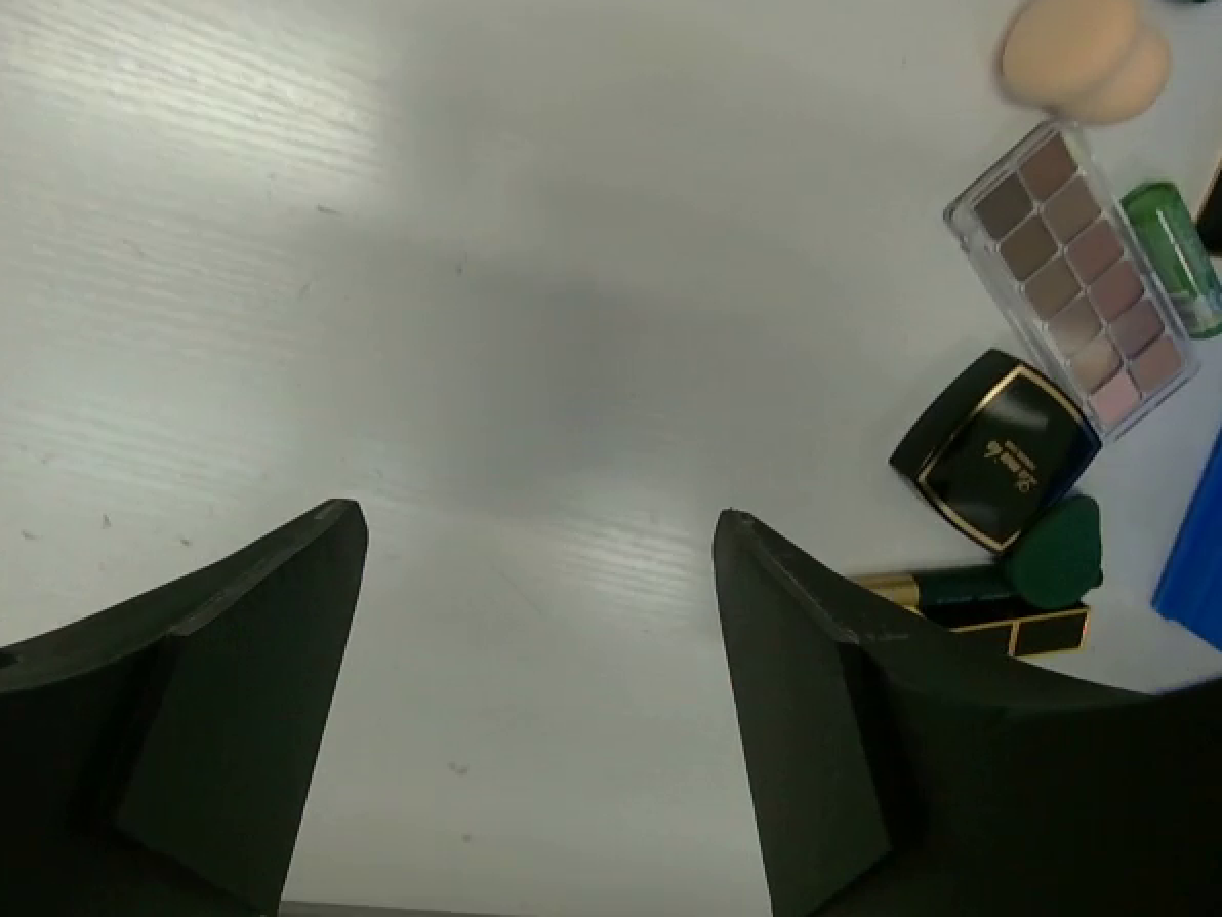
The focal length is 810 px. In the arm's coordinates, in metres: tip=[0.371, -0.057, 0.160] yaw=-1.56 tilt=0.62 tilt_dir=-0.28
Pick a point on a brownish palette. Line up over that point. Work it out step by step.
Brownish palette: pixel (1042, 228)
Spot straight below the gripper: (470, 363)
Gap right in the image ≈ 0.214 m
Gap up in the image ≈ 0.046 m
Image right, in the arm's axes = (cos(yaw), sin(yaw)) = (cos(-1.56), sin(-1.56)) = (0.011, -1.000)
Image up, in the arm's axes = (-sin(yaw), cos(yaw)) = (1.000, 0.011)
Move = gap right × image right + gap up × image up = 0.214 × (0.011, -1.000) + 0.046 × (1.000, 0.011) = (0.048, -0.213) m
Goal = tip + move = (0.371, -0.057) + (0.048, -0.213) = (0.419, -0.270) m
Length of the move = √(0.048² + (-0.213)²) = 0.218 m
Lined up to begin with (within 0.02 m)? 0.218 ≥ 0.02, so no
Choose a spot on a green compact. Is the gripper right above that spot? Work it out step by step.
Green compact: pixel (1001, 446)
Spot straight below the gripper: (470, 363)
Gap right in the image ≈ 0.205 m
Gap up in the image ≈ -0.036 m
Image right, in the arm's axes = (cos(yaw), sin(yaw)) = (cos(-1.56), sin(-1.56)) = (0.011, -1.000)
Image up, in the arm's axes = (-sin(yaw), cos(yaw)) = (1.000, 0.011)
Move = gap right × image right + gap up × image up = 0.205 × (0.011, -1.000) + (-0.036) × (1.000, 0.011) = (-0.034, -0.205) m
Goal = tip + move = (0.371, -0.057) + (-0.034, -0.205) = (0.337, -0.262) m
Length of the move = √((-0.034)² + (-0.205)²) = 0.208 m
Lined up (within 0.02 m)? 0.208 ≥ 0.02, so no
